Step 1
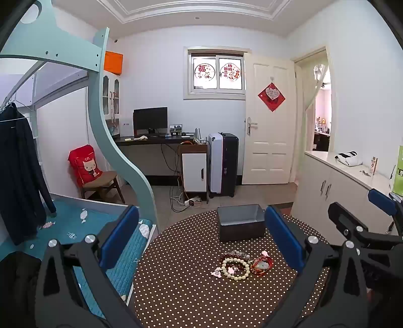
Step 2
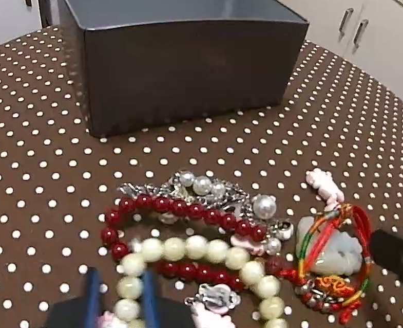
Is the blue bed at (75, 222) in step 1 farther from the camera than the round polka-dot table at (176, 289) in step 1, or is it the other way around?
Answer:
the blue bed
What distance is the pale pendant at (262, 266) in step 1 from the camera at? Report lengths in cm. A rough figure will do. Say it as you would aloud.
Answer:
thirty-one centimetres
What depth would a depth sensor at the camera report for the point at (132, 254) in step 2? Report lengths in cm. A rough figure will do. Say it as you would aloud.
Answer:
thirteen centimetres
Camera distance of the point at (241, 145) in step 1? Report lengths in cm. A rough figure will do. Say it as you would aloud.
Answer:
two hundred twenty-nine centimetres
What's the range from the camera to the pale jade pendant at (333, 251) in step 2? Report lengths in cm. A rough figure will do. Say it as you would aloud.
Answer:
fifteen centimetres
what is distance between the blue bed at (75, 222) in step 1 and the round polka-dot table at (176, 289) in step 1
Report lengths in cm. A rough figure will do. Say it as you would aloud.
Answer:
ninety-eight centimetres
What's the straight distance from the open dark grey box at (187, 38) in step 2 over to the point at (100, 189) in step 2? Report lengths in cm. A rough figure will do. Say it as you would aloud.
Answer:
nine centimetres
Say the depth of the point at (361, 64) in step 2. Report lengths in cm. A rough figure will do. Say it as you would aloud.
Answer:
ninety-three centimetres
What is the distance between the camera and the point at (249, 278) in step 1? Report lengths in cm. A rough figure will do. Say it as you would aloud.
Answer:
twenty-eight centimetres
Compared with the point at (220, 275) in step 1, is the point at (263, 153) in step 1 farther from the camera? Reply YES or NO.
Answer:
YES
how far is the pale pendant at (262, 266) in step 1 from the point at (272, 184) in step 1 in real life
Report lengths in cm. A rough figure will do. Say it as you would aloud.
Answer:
two hundred twenty-nine centimetres
